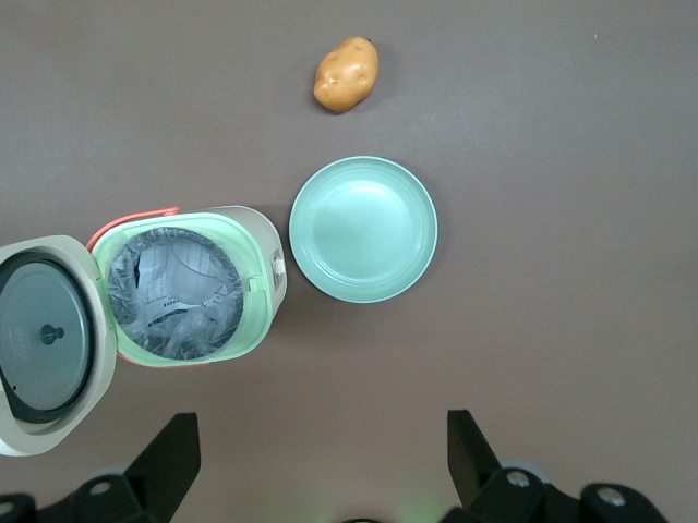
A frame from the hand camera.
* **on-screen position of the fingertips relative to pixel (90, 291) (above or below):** below
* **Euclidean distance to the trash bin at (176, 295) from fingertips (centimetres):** 32
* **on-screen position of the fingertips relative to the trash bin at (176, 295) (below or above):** below
